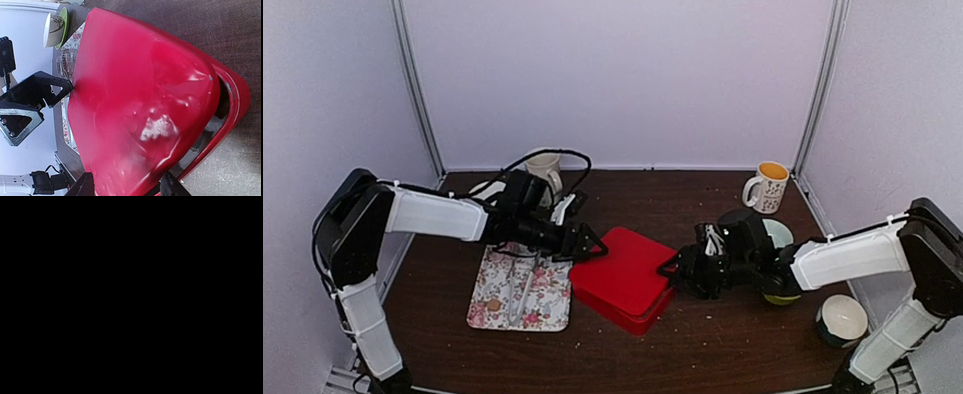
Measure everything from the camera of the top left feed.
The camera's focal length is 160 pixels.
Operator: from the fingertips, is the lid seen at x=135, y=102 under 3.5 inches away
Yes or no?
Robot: Yes
